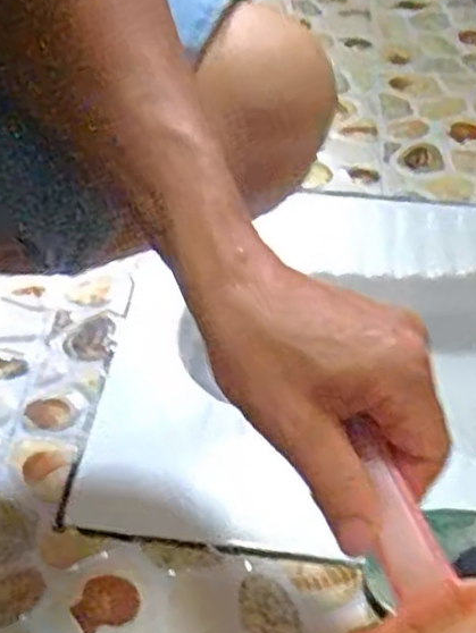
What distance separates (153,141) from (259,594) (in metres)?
0.317

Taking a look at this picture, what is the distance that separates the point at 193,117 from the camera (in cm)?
34.7

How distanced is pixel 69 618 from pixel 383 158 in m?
0.600

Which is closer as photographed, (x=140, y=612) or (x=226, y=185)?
(x=226, y=185)

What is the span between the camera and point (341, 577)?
0.522m

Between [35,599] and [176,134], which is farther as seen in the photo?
[35,599]

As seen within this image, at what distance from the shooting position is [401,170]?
869 millimetres

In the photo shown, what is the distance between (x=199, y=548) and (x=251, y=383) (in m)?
0.264

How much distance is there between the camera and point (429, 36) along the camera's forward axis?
110.3 centimetres

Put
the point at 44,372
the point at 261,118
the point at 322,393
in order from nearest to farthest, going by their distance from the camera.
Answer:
the point at 322,393, the point at 261,118, the point at 44,372

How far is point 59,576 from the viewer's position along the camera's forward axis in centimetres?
52.0

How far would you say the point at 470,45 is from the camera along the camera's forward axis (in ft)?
3.534

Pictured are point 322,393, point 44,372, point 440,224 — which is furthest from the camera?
point 440,224

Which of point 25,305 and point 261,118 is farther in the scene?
point 25,305

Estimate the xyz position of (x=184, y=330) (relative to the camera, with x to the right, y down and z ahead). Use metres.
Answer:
(-0.046, 0.013, 0.692)

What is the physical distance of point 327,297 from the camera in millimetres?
319

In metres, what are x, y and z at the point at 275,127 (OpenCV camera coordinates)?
(0.023, -0.115, 0.497)

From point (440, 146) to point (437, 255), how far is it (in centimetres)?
17.3

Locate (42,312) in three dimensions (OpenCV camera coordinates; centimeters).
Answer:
(-17.5, -0.2, 71.7)

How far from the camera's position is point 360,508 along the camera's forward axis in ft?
1.013

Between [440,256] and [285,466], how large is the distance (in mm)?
311

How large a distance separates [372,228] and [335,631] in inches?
17.55

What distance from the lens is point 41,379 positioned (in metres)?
0.649
